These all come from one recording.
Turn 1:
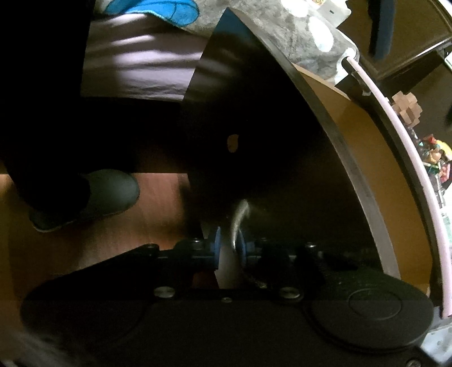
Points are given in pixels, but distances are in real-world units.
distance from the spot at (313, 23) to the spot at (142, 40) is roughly 29.4 cm
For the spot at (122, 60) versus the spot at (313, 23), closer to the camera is the spot at (122, 60).
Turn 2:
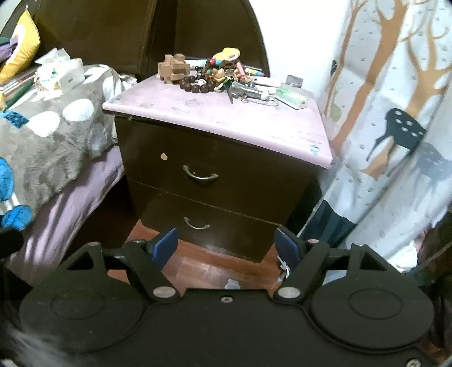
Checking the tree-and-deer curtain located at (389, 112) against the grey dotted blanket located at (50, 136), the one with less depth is the tree-and-deer curtain.
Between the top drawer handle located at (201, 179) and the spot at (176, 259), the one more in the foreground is the top drawer handle located at (201, 179).
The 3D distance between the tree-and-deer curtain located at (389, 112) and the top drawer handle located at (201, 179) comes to 37.3 cm.
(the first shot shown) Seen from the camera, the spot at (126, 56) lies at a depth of 20.9 cm.
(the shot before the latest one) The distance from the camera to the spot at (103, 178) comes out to 36.2 cm.
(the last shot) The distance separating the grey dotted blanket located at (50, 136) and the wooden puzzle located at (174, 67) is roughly 32.0 cm.
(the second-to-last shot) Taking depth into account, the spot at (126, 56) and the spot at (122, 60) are 0.7 cm apart.
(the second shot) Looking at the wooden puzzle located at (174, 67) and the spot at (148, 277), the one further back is the wooden puzzle located at (174, 67).
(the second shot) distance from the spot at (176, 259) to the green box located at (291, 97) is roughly 60.1 cm
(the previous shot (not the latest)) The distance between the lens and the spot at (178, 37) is 21.5 cm.
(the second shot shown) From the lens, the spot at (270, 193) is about 43.7 cm away.
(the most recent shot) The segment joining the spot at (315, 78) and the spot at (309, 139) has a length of 36.9 cm.
